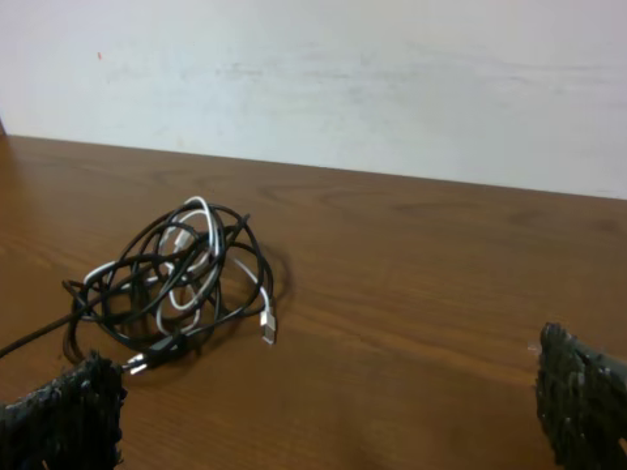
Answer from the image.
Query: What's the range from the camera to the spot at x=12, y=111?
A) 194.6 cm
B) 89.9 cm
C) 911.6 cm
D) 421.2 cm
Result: B) 89.9 cm
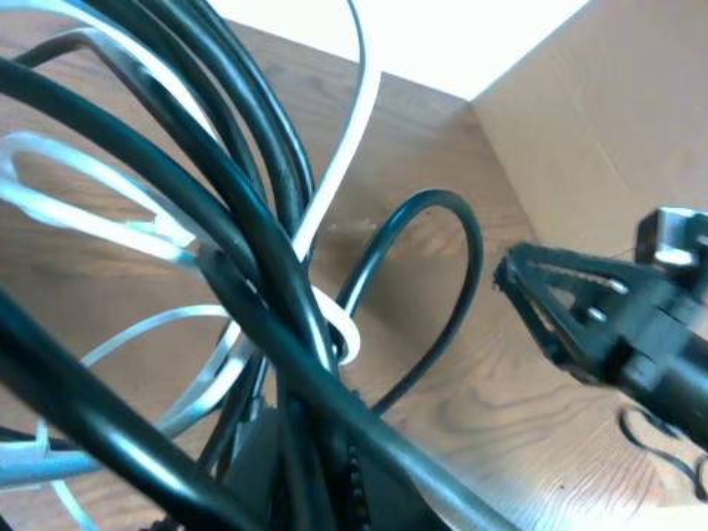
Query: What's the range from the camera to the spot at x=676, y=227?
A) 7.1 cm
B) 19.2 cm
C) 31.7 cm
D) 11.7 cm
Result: C) 31.7 cm
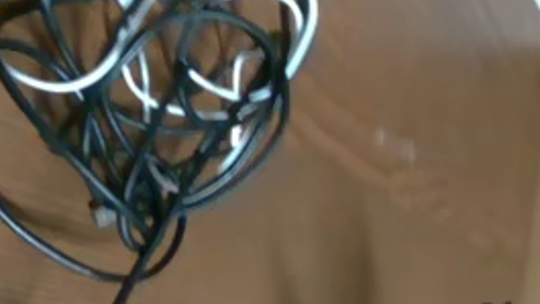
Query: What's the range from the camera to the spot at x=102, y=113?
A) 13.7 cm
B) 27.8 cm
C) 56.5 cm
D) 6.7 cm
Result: B) 27.8 cm
